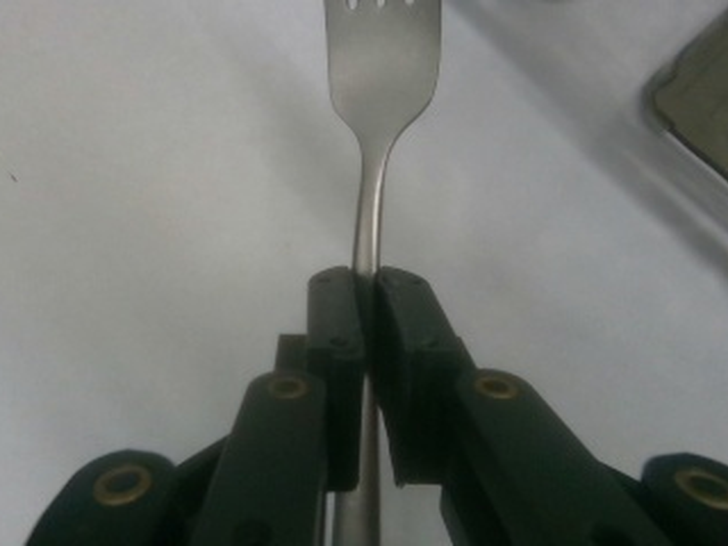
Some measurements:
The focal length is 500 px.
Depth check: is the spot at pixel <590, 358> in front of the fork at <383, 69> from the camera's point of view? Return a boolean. False
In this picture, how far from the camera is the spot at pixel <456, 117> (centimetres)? 15.7
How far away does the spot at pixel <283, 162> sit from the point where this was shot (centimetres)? 15.6
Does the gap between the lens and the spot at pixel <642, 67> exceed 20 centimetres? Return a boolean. False
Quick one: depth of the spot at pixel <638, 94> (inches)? 6.2
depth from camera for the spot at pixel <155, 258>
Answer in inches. 6.0
